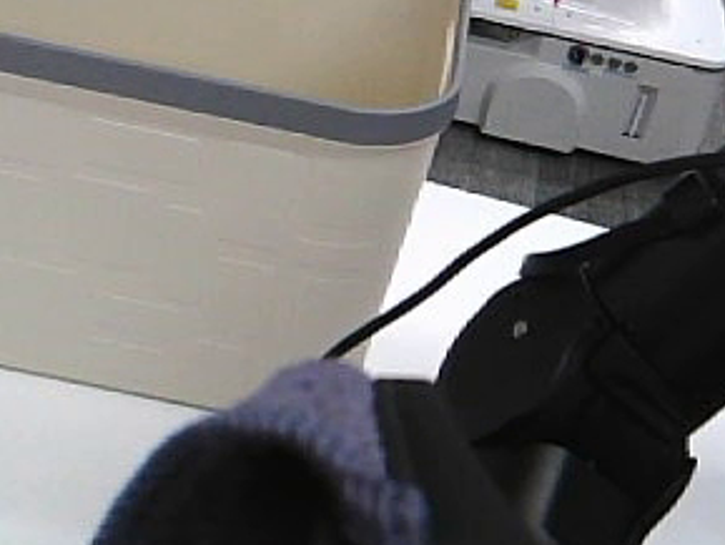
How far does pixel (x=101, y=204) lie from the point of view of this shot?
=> 584 millimeters
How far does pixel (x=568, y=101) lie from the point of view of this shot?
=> 2190 millimeters
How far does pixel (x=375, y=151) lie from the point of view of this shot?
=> 545 millimeters
